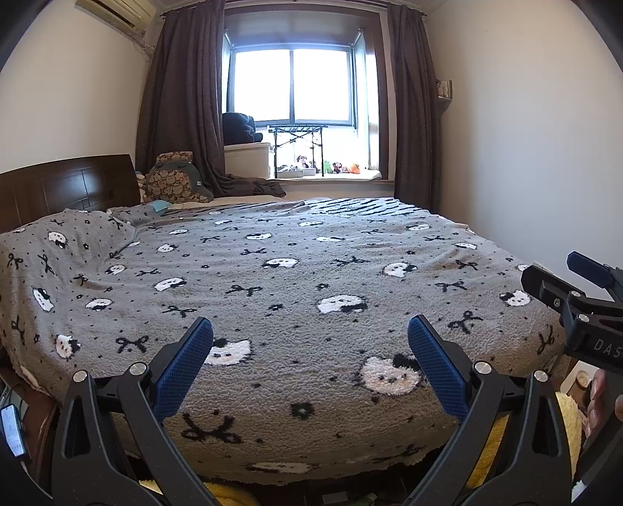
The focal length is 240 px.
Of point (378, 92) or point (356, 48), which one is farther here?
point (356, 48)

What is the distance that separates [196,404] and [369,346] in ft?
0.865

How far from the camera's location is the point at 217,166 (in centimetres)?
165.7

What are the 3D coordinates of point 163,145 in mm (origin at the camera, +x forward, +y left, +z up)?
(1535, 1200, 849)

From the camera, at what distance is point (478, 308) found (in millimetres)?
392

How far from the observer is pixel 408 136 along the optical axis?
1687 millimetres

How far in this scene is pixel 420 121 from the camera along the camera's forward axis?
5.342 ft

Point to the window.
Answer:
(294,74)

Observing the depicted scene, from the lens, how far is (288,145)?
7.224 ft

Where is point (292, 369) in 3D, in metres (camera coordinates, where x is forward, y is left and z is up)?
(0.303, 0.027, -0.164)

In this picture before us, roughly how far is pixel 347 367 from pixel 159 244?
2.739ft

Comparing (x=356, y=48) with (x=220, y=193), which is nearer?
(x=220, y=193)

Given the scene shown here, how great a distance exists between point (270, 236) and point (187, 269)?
0.328 metres

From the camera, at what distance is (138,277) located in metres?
0.563

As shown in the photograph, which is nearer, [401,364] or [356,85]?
[401,364]

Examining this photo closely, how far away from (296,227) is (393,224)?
39.3 cm

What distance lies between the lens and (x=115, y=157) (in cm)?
116.0

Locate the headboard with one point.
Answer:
(66, 187)

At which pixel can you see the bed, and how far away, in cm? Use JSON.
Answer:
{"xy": [312, 273], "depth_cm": 58.4}

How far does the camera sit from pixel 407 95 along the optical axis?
157.0cm
